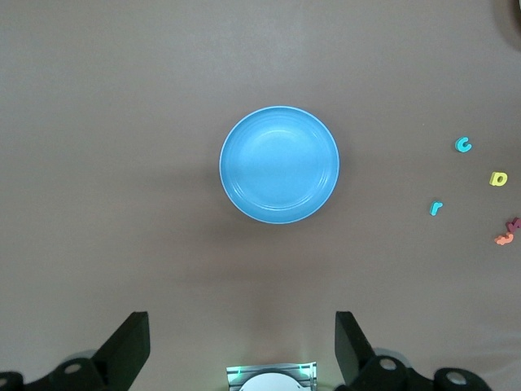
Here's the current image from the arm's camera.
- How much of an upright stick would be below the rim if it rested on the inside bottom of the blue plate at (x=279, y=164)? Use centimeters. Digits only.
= 2
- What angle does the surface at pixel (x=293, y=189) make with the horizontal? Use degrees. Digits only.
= 2
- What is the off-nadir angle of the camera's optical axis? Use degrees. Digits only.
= 17
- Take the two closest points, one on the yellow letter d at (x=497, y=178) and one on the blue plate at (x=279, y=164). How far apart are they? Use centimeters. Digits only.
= 28
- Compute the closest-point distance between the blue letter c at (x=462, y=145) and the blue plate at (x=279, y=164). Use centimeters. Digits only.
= 21
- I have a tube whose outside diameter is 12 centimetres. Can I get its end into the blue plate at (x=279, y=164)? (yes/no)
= Yes
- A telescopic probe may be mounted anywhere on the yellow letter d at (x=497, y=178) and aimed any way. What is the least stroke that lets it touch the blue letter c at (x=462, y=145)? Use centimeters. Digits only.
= 7
